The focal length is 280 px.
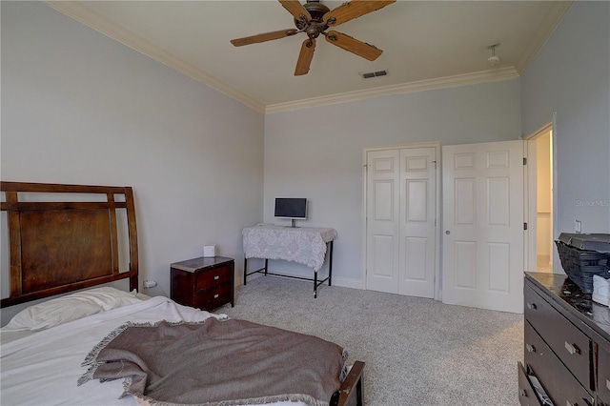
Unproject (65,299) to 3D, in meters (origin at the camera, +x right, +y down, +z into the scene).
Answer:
(-1.60, 0.65, 1.88)

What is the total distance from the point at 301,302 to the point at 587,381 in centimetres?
286

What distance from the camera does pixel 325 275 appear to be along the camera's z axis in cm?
445

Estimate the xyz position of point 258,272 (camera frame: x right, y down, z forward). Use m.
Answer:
(-0.76, 1.14, 4.64)

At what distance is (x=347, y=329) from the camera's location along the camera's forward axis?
286 cm

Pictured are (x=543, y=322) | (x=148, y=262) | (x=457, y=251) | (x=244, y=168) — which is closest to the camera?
(x=543, y=322)

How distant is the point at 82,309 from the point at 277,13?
8.71 ft

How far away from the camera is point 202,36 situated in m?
2.71

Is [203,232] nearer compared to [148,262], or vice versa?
[148,262]

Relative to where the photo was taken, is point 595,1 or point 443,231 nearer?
point 595,1

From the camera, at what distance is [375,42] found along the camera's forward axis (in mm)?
2836

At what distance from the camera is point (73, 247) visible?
2.17m

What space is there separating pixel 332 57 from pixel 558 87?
2.07 metres

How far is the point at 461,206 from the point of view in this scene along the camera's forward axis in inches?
138

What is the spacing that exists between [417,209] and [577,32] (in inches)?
90.3

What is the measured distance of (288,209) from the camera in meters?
4.43

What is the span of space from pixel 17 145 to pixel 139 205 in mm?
1013

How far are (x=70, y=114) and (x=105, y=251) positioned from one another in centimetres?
114

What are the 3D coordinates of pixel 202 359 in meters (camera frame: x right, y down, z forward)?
(-0.48, 0.73, 1.32)

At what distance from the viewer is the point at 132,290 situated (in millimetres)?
2557

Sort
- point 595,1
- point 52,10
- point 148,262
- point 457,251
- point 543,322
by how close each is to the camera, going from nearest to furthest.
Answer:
1. point 543,322
2. point 595,1
3. point 52,10
4. point 148,262
5. point 457,251

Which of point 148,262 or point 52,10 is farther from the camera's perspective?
point 148,262

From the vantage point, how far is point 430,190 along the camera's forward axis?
3799mm
